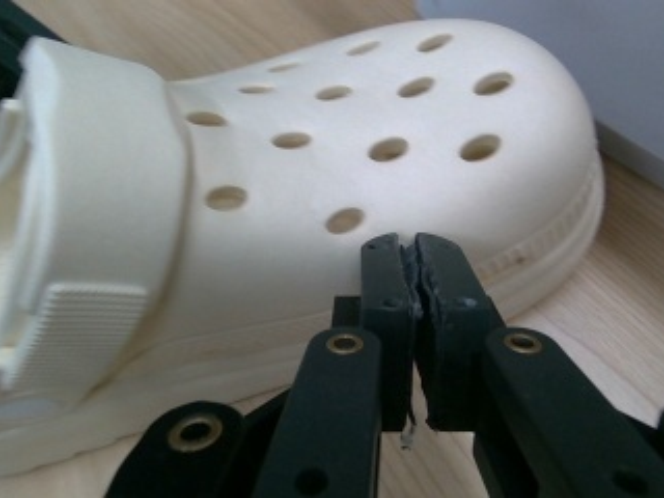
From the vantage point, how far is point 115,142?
112 mm

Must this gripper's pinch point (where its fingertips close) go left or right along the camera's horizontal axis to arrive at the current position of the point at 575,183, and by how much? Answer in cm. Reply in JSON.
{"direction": "right", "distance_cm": 4.9}

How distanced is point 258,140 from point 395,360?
7.5 cm

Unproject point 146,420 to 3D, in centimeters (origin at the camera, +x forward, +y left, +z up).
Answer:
(14.5, 5.8, -5.4)

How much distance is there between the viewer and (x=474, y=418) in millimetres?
77

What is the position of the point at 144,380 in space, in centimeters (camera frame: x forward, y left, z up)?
(12.5, 5.0, -3.6)

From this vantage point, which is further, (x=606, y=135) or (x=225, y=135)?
(x=606, y=135)

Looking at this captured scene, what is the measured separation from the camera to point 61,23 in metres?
0.306

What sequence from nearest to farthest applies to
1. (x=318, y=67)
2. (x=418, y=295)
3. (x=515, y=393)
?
(x=515, y=393) → (x=418, y=295) → (x=318, y=67)

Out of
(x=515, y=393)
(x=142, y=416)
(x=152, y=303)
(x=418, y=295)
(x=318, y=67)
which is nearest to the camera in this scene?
(x=515, y=393)

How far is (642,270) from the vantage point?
140mm

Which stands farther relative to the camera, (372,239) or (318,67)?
(318,67)

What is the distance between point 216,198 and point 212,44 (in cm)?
18.3

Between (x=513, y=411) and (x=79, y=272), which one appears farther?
(x=79, y=272)

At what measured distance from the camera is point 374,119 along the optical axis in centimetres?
13.6

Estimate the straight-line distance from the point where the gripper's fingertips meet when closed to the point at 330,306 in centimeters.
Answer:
2.0

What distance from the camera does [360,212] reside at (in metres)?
0.114

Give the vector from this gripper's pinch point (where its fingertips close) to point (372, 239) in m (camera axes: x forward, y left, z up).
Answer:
(-0.003, 0.009, 0.011)

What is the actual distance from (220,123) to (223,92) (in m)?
0.024

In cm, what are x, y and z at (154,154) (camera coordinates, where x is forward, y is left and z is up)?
(11.6, 4.4, 2.4)

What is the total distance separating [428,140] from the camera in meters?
0.126

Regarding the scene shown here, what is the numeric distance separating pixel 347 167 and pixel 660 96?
12.7 centimetres

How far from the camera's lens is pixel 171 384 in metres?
0.129

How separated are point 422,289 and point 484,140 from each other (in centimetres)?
5.7

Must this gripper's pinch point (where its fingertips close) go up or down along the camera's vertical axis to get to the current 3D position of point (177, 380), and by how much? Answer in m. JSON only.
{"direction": "down", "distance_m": 0.028}

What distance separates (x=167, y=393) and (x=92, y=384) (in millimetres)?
23

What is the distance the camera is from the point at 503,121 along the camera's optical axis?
0.123m
